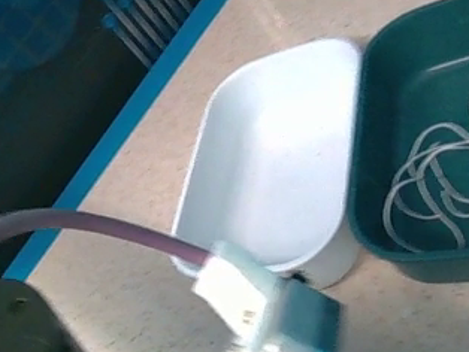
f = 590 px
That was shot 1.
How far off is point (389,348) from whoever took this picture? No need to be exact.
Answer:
42 cm
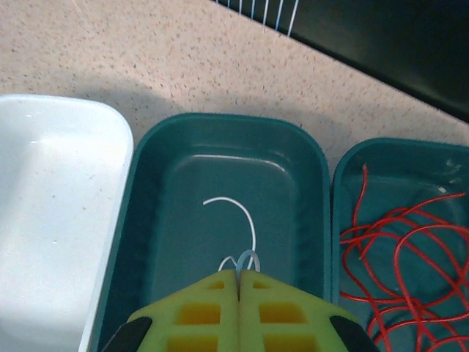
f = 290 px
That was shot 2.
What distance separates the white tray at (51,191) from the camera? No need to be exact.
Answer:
29 cm
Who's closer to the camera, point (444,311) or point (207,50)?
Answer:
point (444,311)
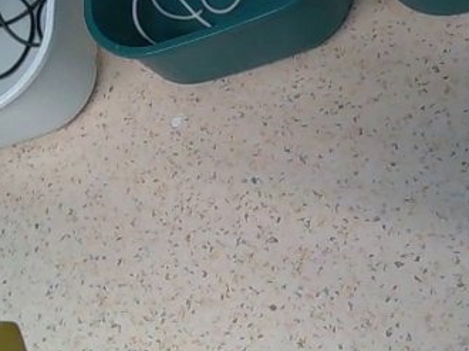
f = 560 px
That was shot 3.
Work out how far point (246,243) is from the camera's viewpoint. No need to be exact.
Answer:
32 cm
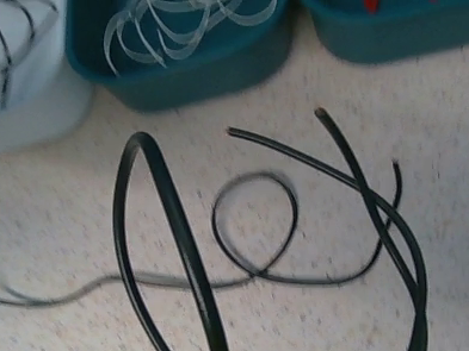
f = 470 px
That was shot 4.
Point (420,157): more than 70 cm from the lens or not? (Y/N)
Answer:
N
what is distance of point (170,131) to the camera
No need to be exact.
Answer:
37 cm
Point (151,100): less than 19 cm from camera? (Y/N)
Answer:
N
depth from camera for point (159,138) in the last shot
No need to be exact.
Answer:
37 cm
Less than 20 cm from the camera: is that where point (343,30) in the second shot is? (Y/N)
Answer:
N
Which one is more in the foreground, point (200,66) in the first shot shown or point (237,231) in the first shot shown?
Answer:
point (237,231) in the first shot shown
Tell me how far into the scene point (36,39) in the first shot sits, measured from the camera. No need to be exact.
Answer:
74 cm
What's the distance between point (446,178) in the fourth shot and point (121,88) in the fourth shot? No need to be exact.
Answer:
22 cm
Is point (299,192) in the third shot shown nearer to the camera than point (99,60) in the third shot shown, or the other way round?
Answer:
point (299,192) in the third shot shown
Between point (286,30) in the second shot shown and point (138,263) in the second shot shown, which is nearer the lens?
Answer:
point (138,263) in the second shot shown
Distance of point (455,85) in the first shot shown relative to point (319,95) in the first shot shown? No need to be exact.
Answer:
13 cm
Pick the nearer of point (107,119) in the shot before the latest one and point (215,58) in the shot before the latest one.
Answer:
point (215,58) in the shot before the latest one
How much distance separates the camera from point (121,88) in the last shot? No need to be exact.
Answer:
32 cm
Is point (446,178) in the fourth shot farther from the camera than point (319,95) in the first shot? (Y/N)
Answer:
N
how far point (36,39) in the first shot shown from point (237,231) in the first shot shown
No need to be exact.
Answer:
38 cm
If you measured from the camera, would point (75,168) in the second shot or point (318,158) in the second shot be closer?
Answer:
point (318,158) in the second shot
